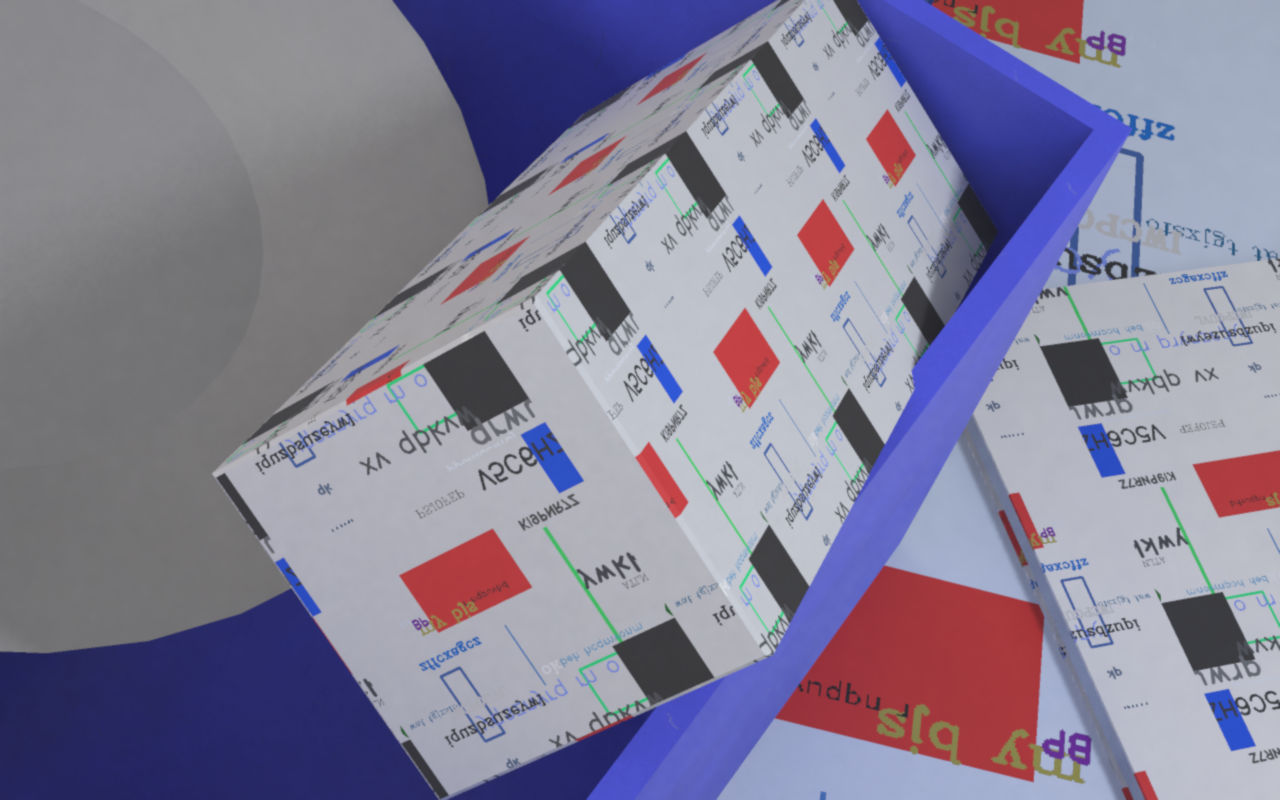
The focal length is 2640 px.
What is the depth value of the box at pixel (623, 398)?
The depth is 42.1 centimeters.
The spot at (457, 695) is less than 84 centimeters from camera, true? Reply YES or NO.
YES
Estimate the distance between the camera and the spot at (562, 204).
Somewhere near 49.1 centimeters.
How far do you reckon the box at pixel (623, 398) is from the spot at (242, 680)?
I'd say 24.5 centimeters.
